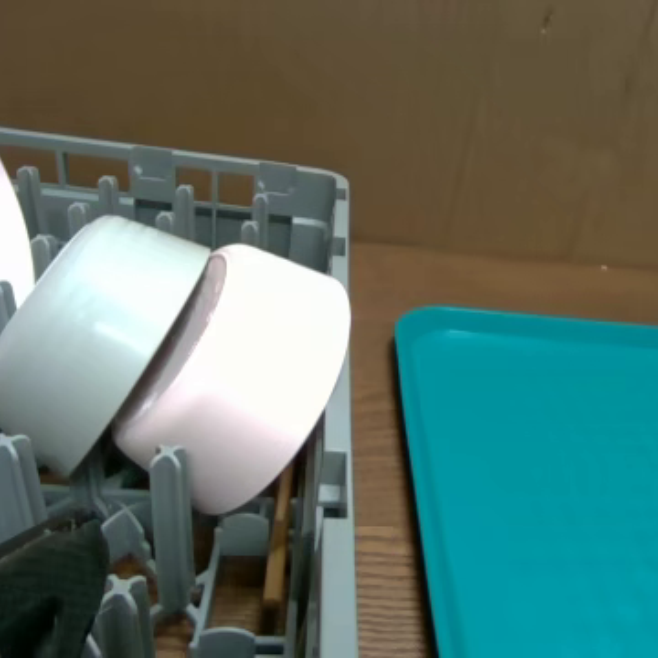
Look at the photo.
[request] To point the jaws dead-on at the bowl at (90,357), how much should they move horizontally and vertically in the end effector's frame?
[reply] Left by 107mm, then down by 29mm.
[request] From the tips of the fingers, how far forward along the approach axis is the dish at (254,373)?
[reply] 118mm.
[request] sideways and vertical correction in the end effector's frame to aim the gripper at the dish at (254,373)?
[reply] Left by 50mm, then down by 38mm.
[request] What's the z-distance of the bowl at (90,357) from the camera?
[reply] 211mm.
